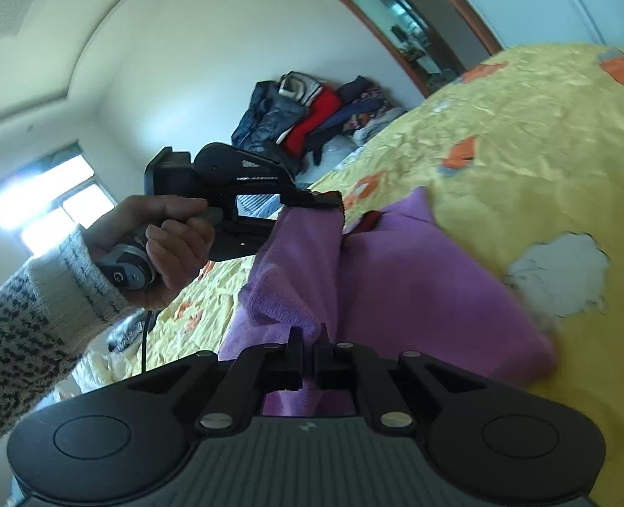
Compared with the surface at (214, 86), is the surface at (451, 286) closer to the camera? Answer: yes
Compared with the surface at (562, 282), is the surface at (111, 142) closer to the camera? Answer: no
Compared with the surface at (461, 455), is the surface at (251, 134) closer to the camera? Answer: no
How far back from the lens is the surface at (166, 23) in feet? A rough figure will do. Answer: 7 feet
Kindly provide the distance between the surface at (111, 142) and the surface at (166, 23). I need it in feet. A rough figure will do. Answer: 5 feet
